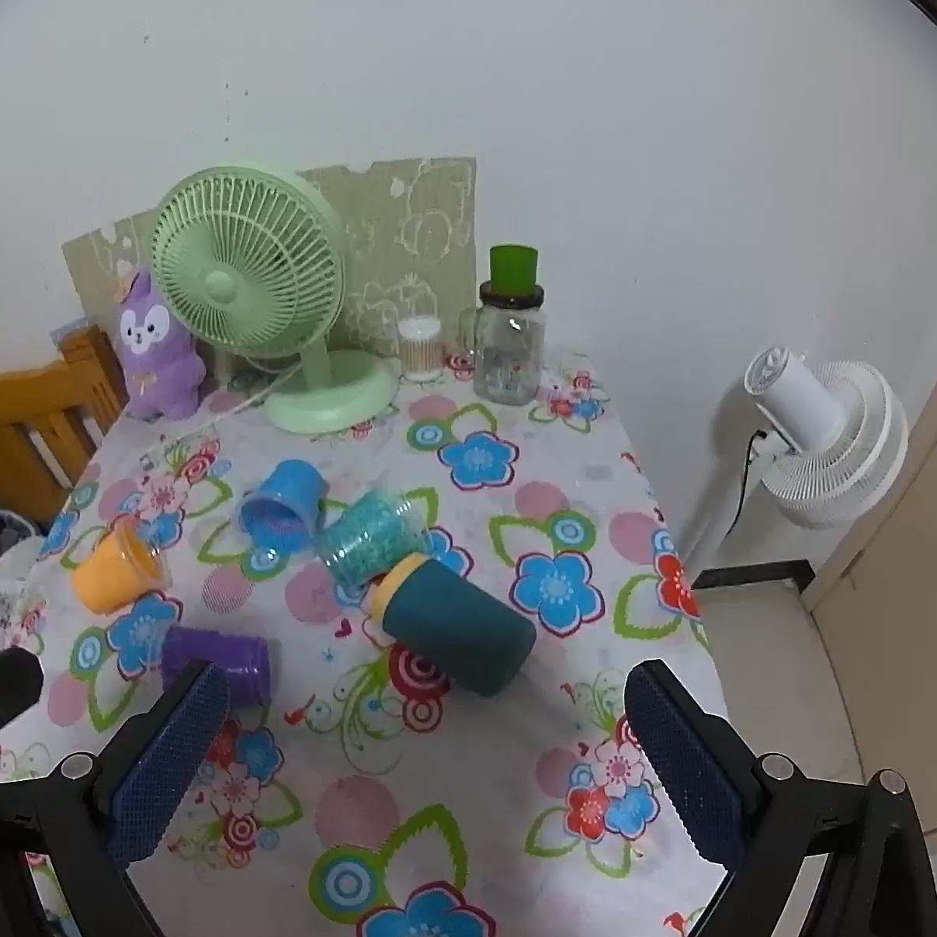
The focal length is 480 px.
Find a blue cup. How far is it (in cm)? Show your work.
Location: (272, 526)
Edge pixels: (273, 552), (289, 459)
Size in the image = √((289 − 273)² + (552 − 459)²) = 94 px
Real size ≈ 8.8 cm
Distance from the camera = focal length × real size ÷ size in the image = 480 × 8.8 ÷ 94 = 44.9 cm
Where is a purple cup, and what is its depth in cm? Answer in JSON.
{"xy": [241, 656], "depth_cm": 30.7}
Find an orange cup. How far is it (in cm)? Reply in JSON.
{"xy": [120, 569], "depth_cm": 36.1}
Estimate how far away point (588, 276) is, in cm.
56.5
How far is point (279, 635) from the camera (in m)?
0.38
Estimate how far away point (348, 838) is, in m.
0.27
